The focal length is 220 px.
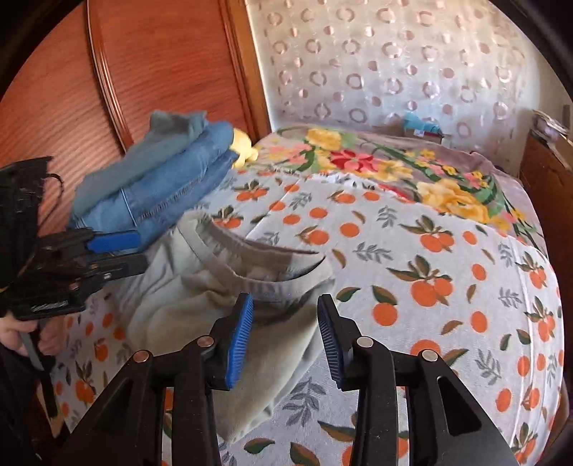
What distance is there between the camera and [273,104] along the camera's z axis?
179.0 centimetres

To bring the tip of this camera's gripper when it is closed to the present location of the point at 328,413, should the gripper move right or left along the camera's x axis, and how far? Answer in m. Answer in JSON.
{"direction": "right", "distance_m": 0.027}

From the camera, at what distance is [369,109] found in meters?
1.431

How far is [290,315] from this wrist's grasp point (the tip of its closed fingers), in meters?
0.009

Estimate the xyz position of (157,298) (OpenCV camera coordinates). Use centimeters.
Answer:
(-10.7, 4.4, 15.9)

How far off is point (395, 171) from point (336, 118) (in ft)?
3.911

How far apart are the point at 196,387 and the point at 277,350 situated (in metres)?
0.072

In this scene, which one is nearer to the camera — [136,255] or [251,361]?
[251,361]

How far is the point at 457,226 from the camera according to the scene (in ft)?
0.639

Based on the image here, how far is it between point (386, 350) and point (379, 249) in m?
0.141

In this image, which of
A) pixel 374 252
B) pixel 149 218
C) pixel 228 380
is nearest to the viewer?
pixel 228 380

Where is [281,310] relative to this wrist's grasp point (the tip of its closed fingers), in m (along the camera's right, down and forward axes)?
(-0.004, 0.005, 0.008)

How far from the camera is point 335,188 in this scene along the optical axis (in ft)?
0.899

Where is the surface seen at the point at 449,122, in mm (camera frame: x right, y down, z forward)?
(1258, -938, 1135)

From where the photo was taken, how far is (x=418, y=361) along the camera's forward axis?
0.213ft

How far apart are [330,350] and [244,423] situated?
0.239 ft

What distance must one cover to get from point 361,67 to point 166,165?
1.754 m

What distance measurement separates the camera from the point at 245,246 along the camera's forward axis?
168 mm

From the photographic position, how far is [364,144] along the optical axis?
3.050 ft

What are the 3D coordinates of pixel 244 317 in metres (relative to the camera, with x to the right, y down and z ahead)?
(-0.019, 0.034, 0.098)

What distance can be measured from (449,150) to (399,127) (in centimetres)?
75.8

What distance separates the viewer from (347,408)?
0.109m

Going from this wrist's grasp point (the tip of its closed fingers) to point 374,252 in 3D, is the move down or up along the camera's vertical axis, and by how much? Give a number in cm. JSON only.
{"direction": "up", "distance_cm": 3.0}

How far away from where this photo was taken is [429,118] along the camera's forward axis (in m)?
1.215

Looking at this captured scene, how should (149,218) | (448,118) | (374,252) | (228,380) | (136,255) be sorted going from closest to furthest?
(228,380) < (136,255) < (374,252) < (149,218) < (448,118)

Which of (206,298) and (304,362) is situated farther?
(206,298)

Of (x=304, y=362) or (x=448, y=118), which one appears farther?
(x=448, y=118)
